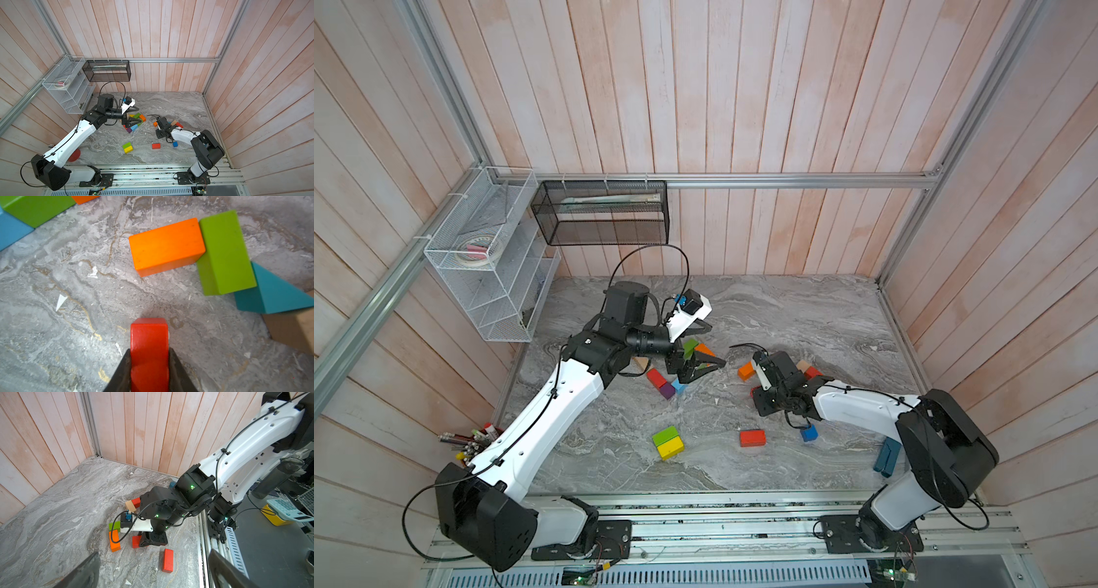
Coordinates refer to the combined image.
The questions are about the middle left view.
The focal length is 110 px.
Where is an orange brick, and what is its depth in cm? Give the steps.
Position in the image: (166, 246)
Edges: (132, 257), (202, 238)
Apparent size = sqrt((202 - 132)**2 + (257 - 238)**2) = 73 px
True size ~ 6.0 cm
Distance from the camera = focal length * true size / apparent size = 110 * 6.0 / 73 = 9.0 cm
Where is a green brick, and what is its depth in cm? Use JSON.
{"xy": [225, 252], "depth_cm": 8.7}
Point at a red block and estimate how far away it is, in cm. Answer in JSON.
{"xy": [149, 342], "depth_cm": 8.4}
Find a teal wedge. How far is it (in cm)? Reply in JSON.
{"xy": [275, 292], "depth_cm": 8.4}
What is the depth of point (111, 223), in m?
0.128
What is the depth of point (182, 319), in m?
0.116
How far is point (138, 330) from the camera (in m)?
0.085
